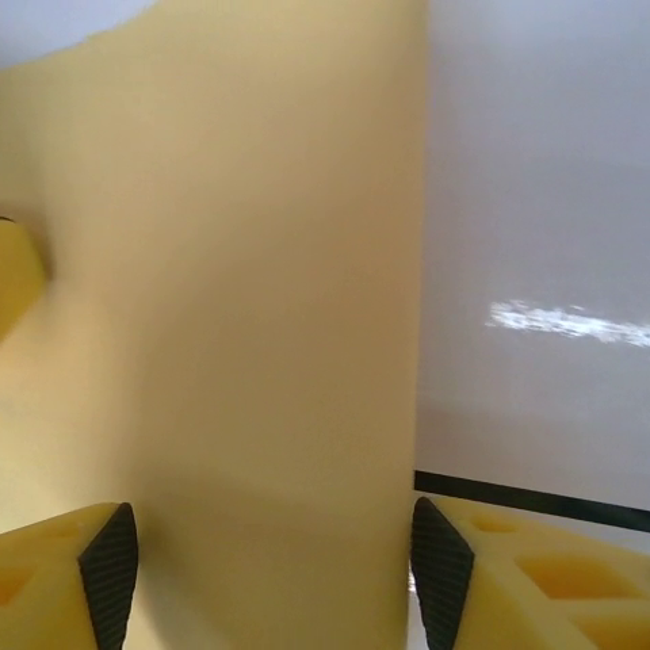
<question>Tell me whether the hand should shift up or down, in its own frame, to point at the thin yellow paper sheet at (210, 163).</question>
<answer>Up</answer>
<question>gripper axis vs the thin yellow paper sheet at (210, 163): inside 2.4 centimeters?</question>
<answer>No</answer>
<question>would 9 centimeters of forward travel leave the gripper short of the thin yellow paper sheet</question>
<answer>No</answer>
